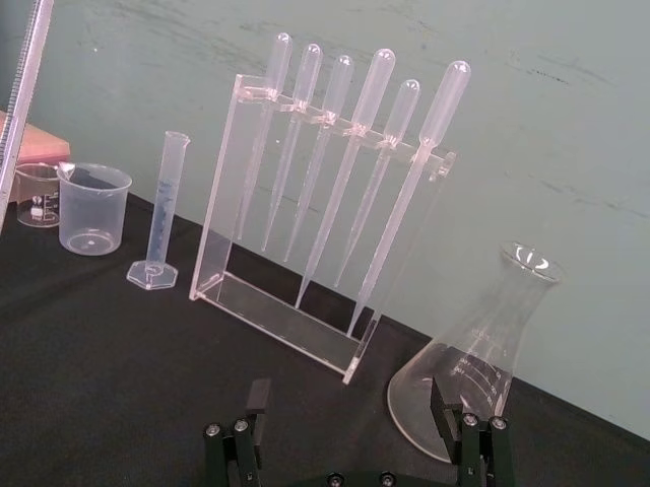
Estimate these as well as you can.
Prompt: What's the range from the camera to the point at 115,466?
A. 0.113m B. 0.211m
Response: B

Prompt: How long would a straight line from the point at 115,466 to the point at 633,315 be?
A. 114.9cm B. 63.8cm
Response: B

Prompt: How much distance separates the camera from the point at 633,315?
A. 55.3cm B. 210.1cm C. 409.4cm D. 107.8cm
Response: A

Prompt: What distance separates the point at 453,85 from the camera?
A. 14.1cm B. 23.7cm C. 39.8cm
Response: B

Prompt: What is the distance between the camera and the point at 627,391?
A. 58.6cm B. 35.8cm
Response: A

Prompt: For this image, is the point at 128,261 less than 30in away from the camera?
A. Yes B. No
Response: A

